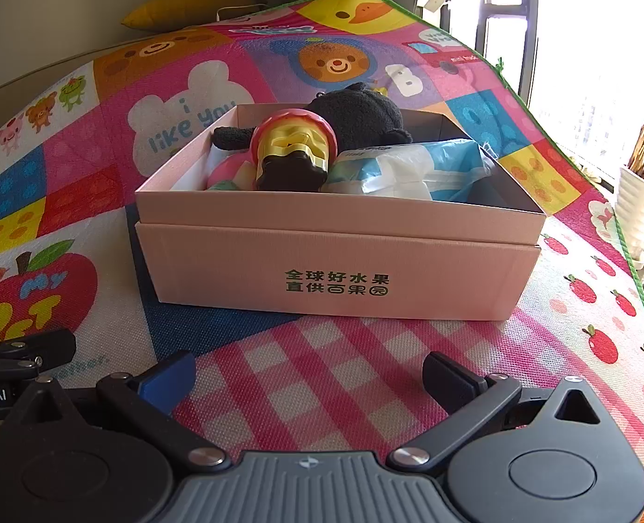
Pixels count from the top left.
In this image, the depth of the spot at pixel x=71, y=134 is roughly 33.4 centimeters.
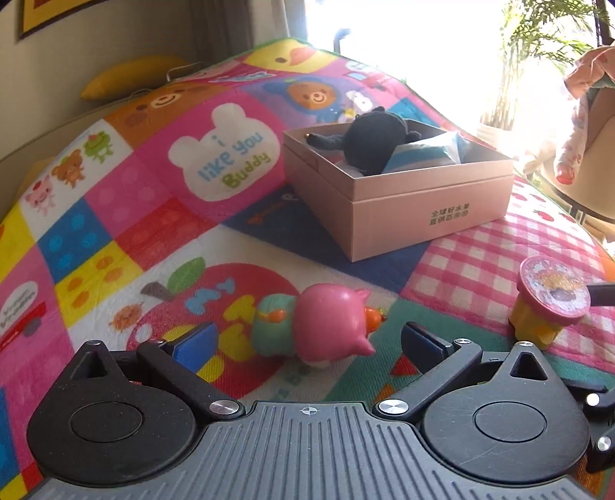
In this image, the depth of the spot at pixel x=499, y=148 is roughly 129.6 centimeters.
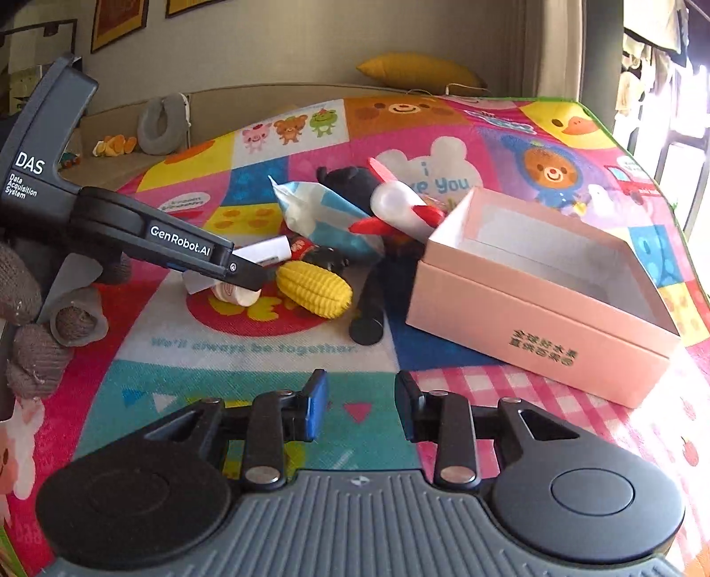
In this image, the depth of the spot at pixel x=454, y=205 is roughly 41.0 centimeters.
